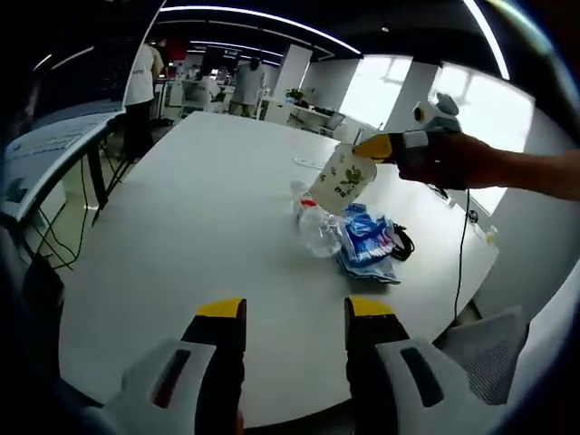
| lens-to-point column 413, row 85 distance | 86.8 inches |
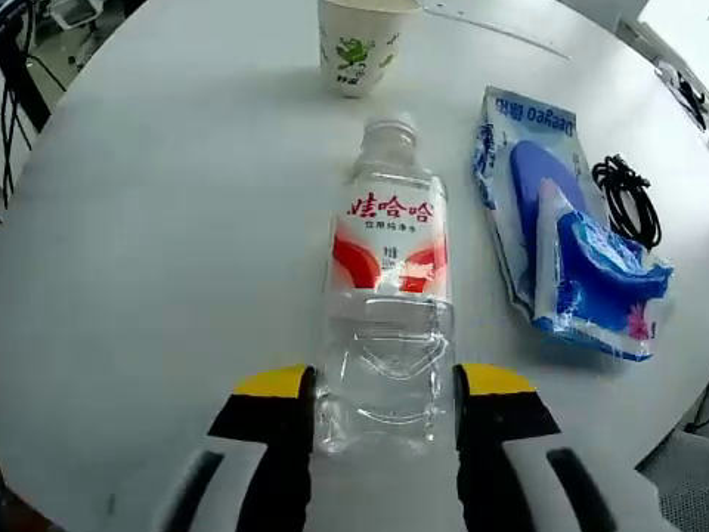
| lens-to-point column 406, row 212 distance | 4.7 inches |
